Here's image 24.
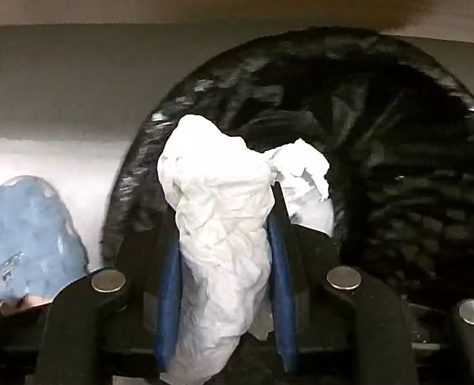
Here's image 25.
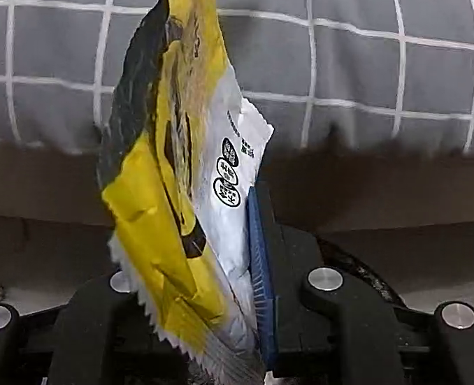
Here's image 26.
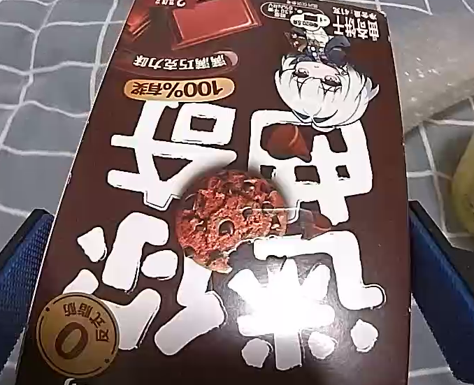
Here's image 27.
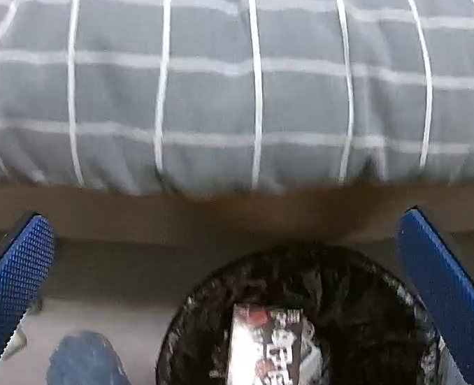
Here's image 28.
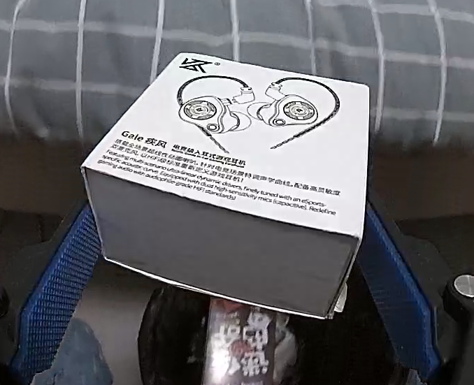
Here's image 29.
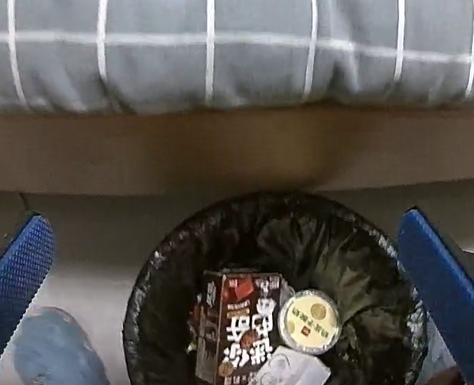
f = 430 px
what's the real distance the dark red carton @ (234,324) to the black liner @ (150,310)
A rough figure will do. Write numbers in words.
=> Six inches.
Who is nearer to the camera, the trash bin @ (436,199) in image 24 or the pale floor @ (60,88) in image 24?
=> The trash bin.
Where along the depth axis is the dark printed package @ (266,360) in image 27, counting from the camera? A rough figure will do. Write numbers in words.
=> Twenty-one inches.
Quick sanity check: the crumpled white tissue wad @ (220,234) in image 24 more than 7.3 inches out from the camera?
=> No.
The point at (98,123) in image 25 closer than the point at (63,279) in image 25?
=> Yes.
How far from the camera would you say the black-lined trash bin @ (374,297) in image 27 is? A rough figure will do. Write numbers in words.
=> Eighteen inches.
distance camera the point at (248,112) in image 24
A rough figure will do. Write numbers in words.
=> Twelve inches.
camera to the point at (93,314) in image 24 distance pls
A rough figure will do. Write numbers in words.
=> Three inches.
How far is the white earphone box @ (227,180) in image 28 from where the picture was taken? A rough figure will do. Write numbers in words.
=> Four inches.
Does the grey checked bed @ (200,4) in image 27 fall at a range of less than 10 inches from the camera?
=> Yes.
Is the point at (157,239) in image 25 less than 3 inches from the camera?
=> Yes.
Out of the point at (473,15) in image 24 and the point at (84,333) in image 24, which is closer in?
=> The point at (84,333) in image 24.
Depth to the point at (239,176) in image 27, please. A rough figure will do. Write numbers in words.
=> Nine inches.
